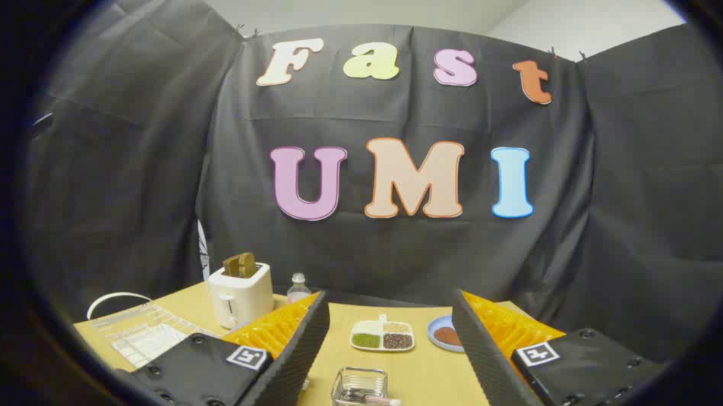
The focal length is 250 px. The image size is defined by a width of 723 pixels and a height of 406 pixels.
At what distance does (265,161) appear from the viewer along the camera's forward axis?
947mm

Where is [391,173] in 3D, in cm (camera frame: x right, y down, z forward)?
(10.5, -12.1, 87.5)

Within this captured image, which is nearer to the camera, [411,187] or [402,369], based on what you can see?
[402,369]

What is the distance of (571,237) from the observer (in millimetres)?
700

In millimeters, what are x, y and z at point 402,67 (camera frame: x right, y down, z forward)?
(156, -663, 899)

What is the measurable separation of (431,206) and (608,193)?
74.6 centimetres

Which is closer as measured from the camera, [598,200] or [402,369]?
[402,369]

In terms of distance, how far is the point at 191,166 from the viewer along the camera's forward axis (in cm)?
90.8

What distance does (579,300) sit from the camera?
2.092 feet

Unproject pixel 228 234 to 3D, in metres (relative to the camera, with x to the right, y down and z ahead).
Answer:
(-0.568, 0.151, 0.946)

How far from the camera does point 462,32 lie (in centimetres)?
86.9

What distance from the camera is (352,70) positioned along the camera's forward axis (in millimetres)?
933

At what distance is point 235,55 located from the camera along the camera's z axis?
97.8 cm

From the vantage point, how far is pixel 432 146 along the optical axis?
86.2 cm

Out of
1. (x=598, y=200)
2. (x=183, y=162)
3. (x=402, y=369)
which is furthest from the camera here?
(x=183, y=162)

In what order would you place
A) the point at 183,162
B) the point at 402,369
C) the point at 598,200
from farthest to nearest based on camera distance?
the point at 183,162
the point at 598,200
the point at 402,369

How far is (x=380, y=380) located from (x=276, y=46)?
4.986 feet

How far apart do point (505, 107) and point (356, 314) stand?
104.0 cm

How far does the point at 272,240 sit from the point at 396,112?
0.742 meters

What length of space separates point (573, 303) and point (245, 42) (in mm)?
2180

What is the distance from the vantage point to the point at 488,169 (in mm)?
824

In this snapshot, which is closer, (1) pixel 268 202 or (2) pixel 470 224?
(2) pixel 470 224

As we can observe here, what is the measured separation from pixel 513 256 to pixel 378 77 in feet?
3.196
